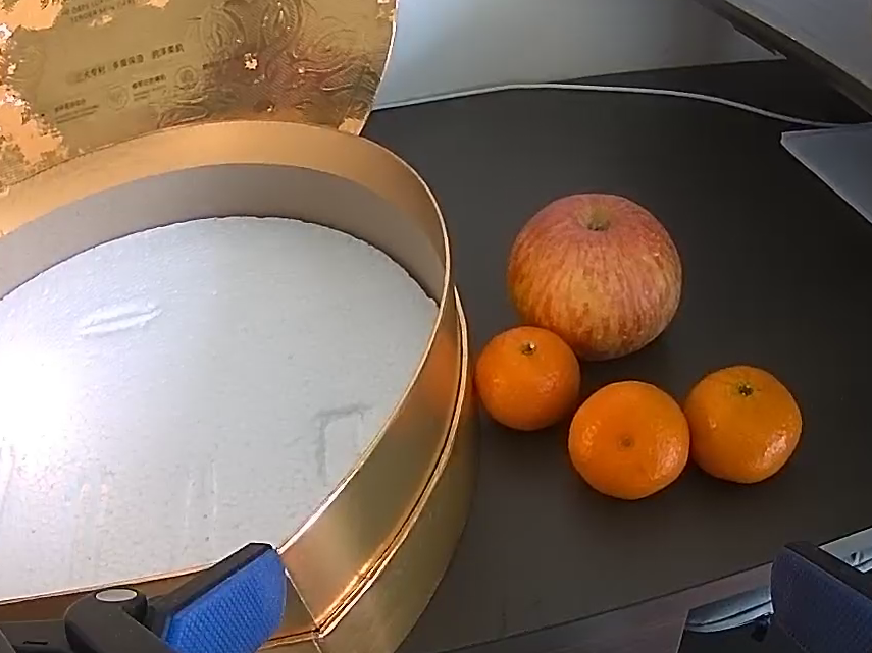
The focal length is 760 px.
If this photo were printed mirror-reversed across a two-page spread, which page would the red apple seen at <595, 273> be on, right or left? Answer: Left.
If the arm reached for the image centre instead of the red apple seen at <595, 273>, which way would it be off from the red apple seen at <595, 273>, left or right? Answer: Left.
